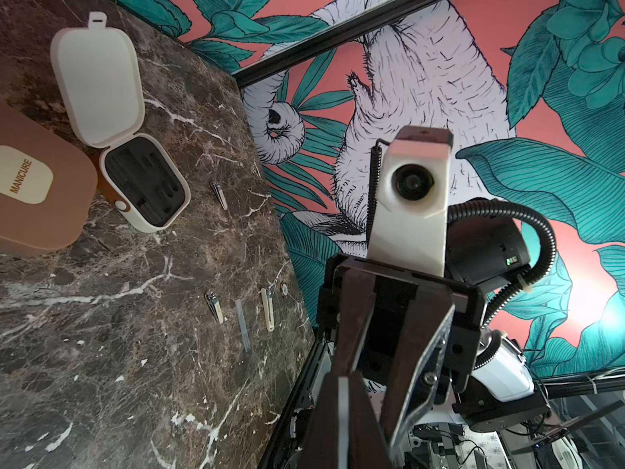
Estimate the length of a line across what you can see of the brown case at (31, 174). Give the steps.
Actual size ≈ 11.4 cm
Edges: (31, 120), (31, 255)
Size in pixels = 255 − 120 = 135 px
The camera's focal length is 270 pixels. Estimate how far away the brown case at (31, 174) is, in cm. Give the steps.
Depth = focal length × actual size / size in pixels = 270 × 11.4 / 135 = 22.8 cm
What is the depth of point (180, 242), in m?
0.406
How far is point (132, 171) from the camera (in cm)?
34.4
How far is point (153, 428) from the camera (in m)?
0.305
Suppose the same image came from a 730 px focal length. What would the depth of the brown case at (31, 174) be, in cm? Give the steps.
Depth = focal length × actual size / size in pixels = 730 × 11.4 / 135 = 61.6 cm
